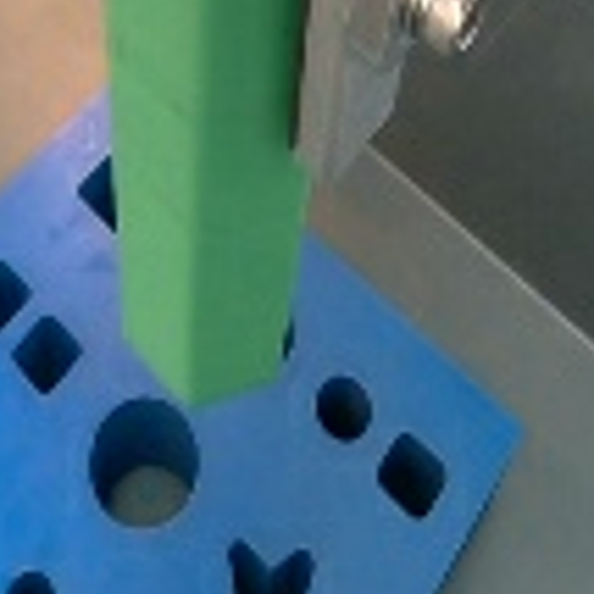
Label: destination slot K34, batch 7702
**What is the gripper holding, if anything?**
It is holding a long green block.

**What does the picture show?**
A robot gripper holds a long green block above a blue board with holes of various shapes.

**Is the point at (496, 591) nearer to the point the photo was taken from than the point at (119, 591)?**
no

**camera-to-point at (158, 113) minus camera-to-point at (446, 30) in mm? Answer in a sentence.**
The extra depth of the point at (158, 113) over the point at (446, 30) is 21 mm.

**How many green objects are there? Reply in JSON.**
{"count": 1}

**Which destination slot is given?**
The destination slot is K34.

